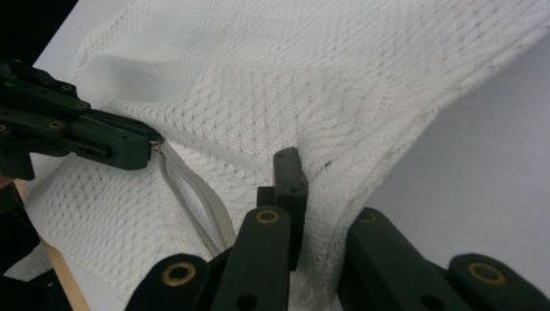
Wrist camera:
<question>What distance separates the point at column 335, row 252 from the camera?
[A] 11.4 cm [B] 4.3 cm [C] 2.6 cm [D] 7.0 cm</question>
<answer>[D] 7.0 cm</answer>
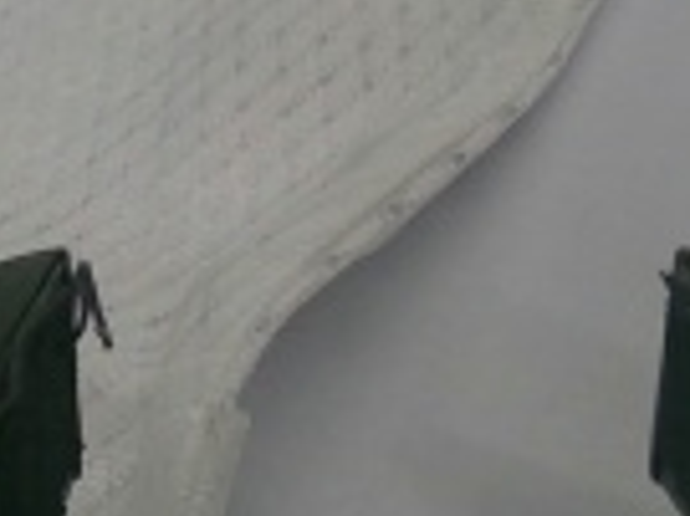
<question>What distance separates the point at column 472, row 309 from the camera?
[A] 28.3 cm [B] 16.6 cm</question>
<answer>[B] 16.6 cm</answer>
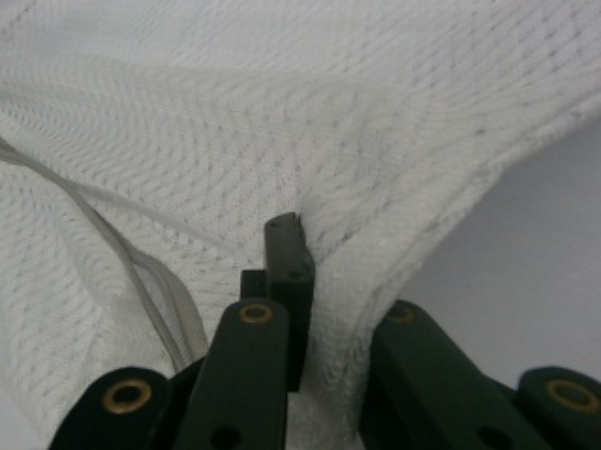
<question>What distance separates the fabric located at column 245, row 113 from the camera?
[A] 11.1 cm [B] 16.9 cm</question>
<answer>[B] 16.9 cm</answer>
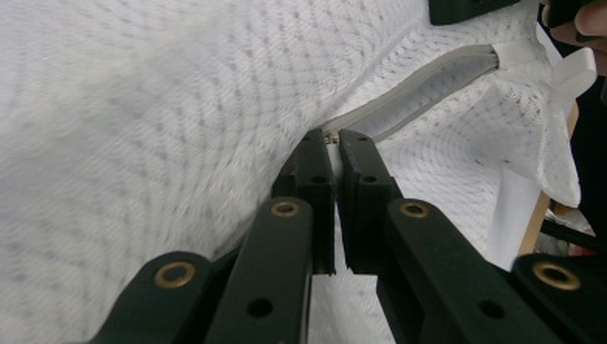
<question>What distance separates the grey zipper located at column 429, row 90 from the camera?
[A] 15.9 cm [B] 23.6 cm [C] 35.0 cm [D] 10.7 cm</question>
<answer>[A] 15.9 cm</answer>
